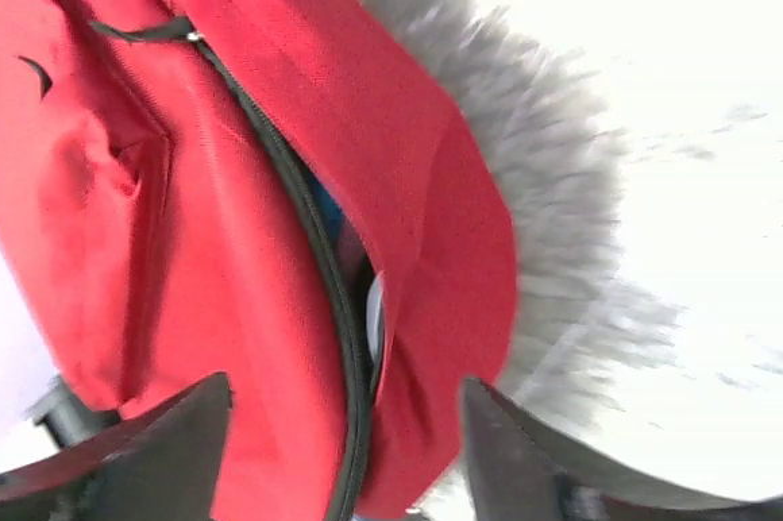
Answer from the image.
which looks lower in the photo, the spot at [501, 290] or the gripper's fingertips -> the gripper's fingertips
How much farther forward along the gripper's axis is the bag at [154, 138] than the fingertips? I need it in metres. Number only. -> 0.114
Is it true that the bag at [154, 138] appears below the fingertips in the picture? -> no
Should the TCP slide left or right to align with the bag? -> left
